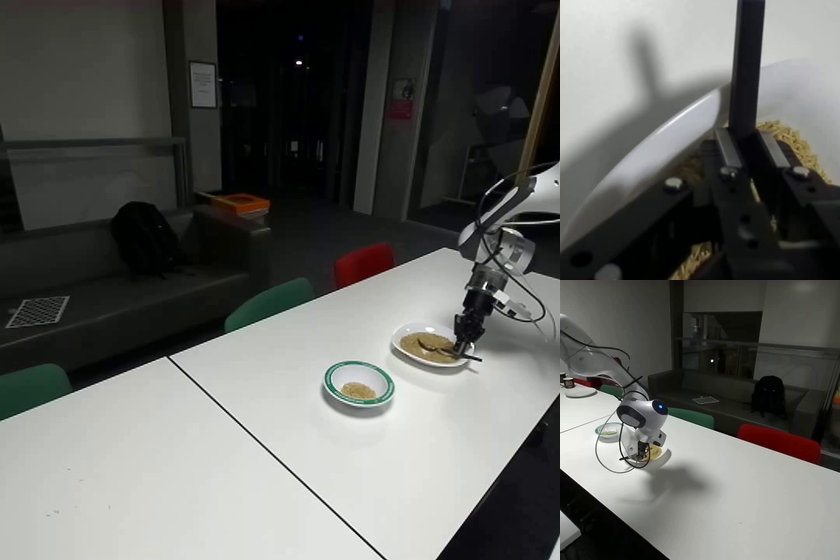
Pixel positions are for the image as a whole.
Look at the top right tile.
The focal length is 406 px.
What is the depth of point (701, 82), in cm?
21.1
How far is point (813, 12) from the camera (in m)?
0.249
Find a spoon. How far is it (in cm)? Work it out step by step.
Pixel: (747, 56)
Opposite edges: (733, 66), (760, 68)
Span in pixels = √((760 - 733)² + (68 - 66)²) = 27 px
Physical span ≈ 1.1 cm
Distance from the camera = focal length · physical span / span in pixels = 406 · 1.1 / 27 = 16.5 cm
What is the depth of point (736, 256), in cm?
8.6
